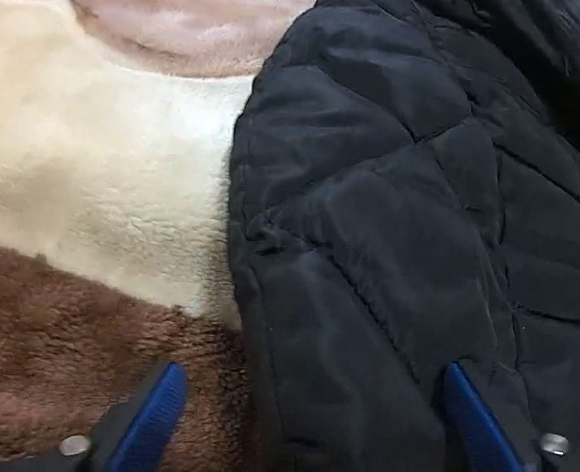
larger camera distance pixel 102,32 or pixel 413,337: pixel 102,32
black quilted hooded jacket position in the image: 448,193
